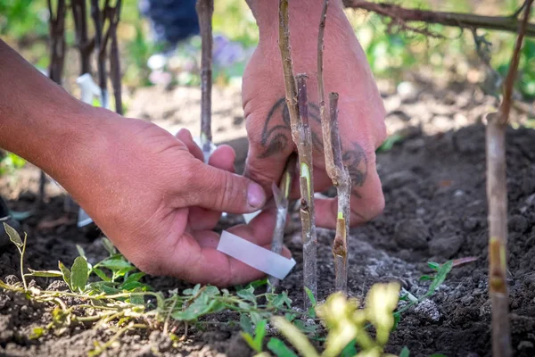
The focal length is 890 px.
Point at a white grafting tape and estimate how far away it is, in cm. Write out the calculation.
Location: (255, 255)
Endpoints: (219, 239), (289, 270)
Size in pixels = √((289 - 219)² + (270 - 239)²) = 77 px
Real size ≈ 6.9 cm
Distance from the camera = focal length · real size / size in pixels = 890 · 6.9 / 77 = 79.8 cm
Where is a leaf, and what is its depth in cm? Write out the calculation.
Location: (199, 308)
Endpoints: (173, 318), (218, 301)
Size in pixels = √((218 - 173)² + (318 - 301)²) = 48 px
Real size ≈ 3.5 cm
Distance from the camera = focal length · real size / size in pixels = 890 · 3.5 / 48 = 64.9 cm
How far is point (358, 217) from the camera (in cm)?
83.9
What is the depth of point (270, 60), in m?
0.778
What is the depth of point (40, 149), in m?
0.757
